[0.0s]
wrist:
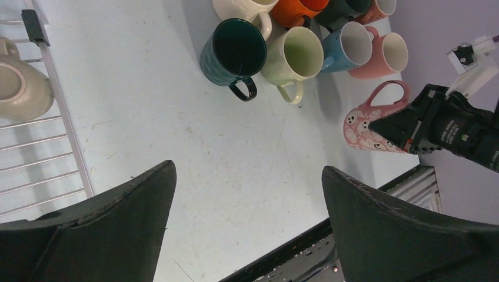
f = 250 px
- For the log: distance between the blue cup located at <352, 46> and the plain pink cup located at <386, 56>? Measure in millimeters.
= 96
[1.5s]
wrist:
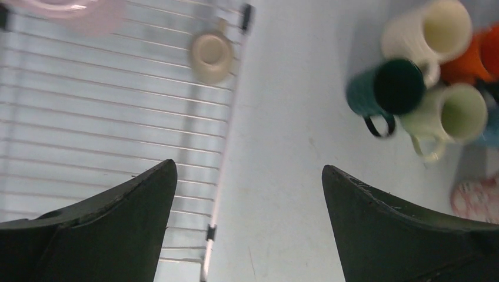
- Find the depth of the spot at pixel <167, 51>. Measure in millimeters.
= 401
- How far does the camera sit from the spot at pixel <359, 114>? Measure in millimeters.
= 443
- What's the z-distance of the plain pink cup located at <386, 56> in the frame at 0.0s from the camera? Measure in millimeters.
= 519
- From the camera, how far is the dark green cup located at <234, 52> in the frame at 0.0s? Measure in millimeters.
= 458
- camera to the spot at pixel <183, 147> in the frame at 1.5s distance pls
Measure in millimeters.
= 408
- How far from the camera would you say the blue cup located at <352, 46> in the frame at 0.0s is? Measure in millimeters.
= 478
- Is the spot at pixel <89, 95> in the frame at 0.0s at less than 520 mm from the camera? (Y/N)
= Y
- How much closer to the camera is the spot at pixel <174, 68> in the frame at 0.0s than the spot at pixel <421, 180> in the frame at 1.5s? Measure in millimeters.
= 66
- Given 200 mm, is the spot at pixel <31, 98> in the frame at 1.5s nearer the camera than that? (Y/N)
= N
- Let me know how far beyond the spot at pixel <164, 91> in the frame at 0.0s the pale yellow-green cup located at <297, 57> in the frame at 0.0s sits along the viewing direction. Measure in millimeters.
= 75
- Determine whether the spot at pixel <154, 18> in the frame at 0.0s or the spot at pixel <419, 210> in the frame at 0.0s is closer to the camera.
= spot at pixel <419, 210> in the frame at 0.0s
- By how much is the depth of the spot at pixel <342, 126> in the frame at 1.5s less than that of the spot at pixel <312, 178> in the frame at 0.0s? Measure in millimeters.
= 85
